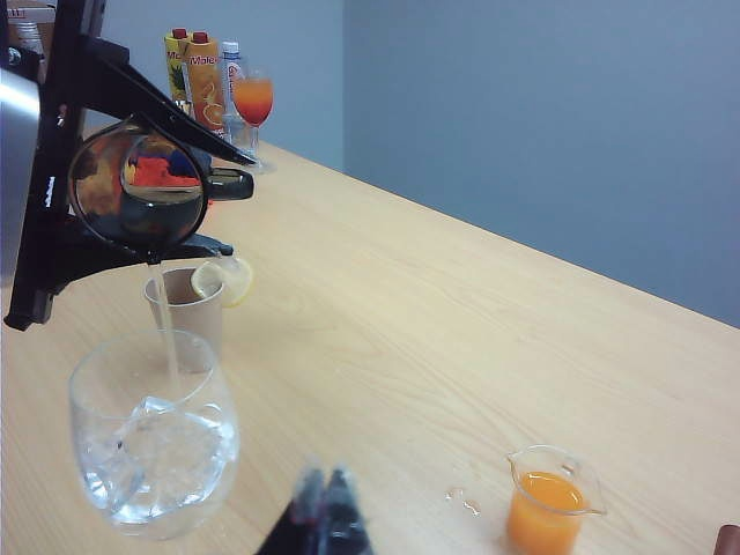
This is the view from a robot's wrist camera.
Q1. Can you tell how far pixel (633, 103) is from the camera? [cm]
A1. Roughly 142.0 cm.

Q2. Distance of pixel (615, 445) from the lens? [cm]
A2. Roughly 47.6 cm.

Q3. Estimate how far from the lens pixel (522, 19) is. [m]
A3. Roughly 1.595 m.

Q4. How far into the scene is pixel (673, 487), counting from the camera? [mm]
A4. Roughly 438 mm.

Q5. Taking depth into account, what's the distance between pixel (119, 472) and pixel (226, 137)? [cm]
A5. Roughly 104.4 cm.

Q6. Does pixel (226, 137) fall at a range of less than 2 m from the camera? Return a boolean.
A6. True

